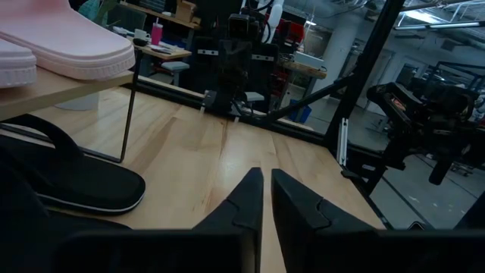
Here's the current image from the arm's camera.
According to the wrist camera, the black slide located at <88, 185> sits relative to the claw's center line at 10 cm down.
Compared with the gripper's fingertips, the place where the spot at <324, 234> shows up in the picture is lower.
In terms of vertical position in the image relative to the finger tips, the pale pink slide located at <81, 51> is further up.
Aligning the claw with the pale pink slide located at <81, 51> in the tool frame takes 17 cm left and 5 cm up.
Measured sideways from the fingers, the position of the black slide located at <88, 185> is 20 cm left.
